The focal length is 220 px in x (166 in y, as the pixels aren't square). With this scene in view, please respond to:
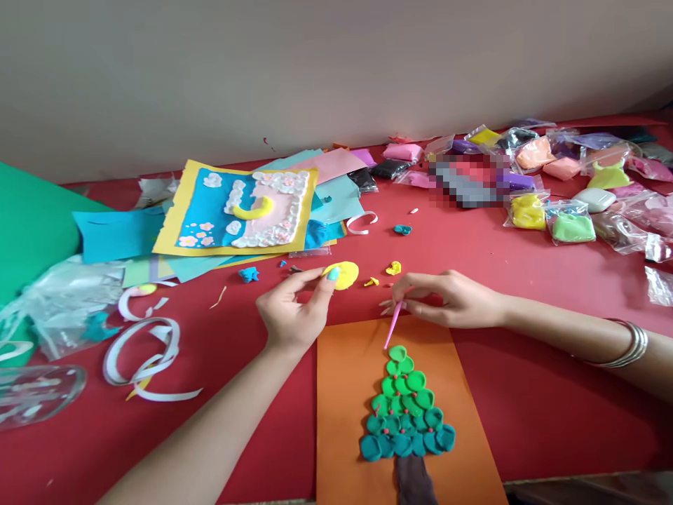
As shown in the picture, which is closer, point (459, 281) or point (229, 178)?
point (459, 281)

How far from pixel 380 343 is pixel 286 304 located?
0.382 feet

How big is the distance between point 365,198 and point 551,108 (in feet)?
1.447

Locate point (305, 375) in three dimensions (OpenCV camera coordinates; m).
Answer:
(-0.029, 0.173, 0.253)

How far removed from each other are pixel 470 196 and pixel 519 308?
9.86 inches

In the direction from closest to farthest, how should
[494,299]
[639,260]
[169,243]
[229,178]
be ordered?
[494,299] → [639,260] → [169,243] → [229,178]

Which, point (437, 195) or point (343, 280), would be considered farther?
point (437, 195)

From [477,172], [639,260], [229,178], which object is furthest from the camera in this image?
[229,178]

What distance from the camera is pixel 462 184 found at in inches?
13.02

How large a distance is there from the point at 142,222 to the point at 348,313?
0.422m

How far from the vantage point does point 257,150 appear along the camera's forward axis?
514 millimetres

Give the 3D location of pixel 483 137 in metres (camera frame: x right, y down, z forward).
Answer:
(0.278, -0.295, 0.370)

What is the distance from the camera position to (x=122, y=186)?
2.129 feet

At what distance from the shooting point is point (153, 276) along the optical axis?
40.9 centimetres

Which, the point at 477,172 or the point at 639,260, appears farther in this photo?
the point at 477,172

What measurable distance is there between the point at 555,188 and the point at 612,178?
0.215ft

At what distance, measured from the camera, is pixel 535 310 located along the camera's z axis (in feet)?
0.520

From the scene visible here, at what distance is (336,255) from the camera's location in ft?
1.091

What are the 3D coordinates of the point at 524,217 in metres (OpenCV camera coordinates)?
(0.259, -0.065, 0.255)

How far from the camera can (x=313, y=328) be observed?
0.229 m

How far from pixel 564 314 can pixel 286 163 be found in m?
0.536

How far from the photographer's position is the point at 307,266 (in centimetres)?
34.1

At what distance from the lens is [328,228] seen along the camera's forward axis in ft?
1.180
